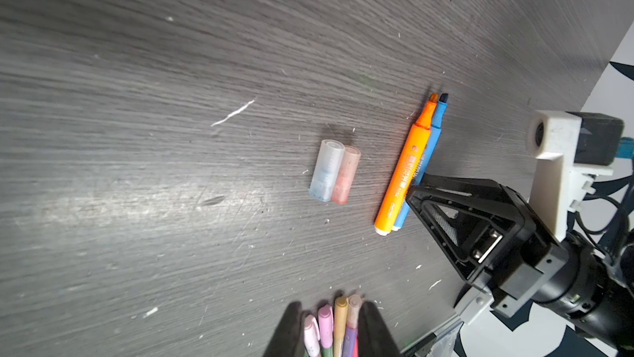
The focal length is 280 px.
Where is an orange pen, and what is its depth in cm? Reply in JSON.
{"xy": [420, 130], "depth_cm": 22.3}
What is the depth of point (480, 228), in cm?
22.6
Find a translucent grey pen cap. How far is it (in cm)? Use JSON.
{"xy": [331, 151], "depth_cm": 17.2}
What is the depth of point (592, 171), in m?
0.20
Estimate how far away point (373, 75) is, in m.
0.18
